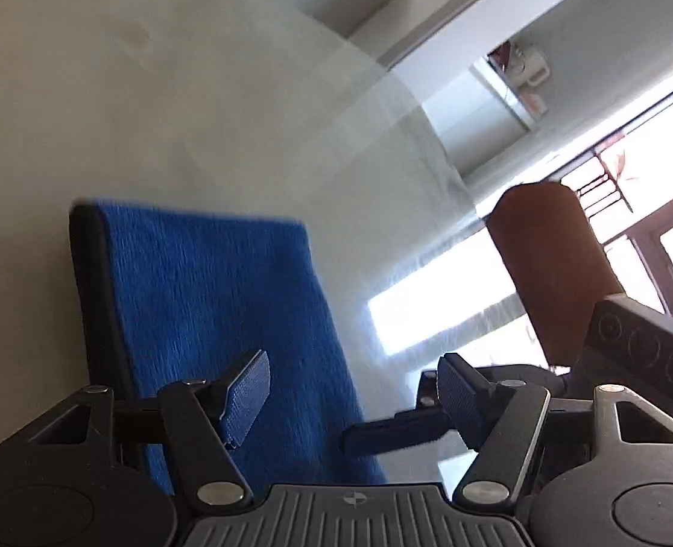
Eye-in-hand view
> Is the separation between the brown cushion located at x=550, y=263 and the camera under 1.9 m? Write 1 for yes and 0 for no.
1
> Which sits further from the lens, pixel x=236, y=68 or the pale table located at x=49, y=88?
Pixel x=236, y=68.
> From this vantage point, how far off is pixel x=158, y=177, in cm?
Approximately 22.8 cm.
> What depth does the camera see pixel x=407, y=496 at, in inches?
Approximately 2.4 in.
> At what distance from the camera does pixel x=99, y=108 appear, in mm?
Approximately 216 mm.
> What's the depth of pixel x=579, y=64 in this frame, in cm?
Approximately 189.4 cm.
